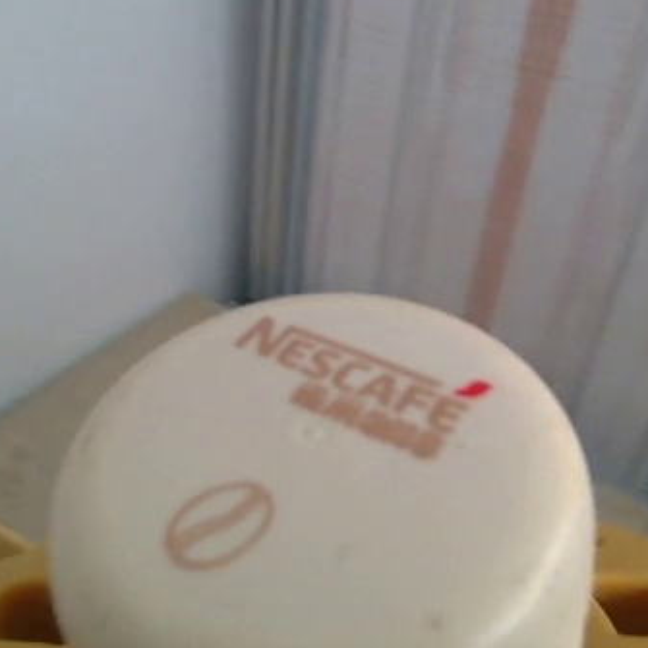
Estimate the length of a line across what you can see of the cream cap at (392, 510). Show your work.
Real size ~ 4.1 cm
Edges: (53, 510), (594, 510)
Size in the image = 594 - 53 = 541 px
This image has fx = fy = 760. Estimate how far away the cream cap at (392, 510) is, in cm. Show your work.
Distance = focal length * real size / size in the image = 760 * 4.1 / 541 = 5.8 cm
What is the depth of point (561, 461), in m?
0.057
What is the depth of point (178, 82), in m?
0.747
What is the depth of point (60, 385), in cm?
73.5
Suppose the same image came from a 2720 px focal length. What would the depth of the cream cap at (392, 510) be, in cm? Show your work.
Distance = focal length * real size / size in the image = 2720 * 4.1 / 541 = 20.6 cm
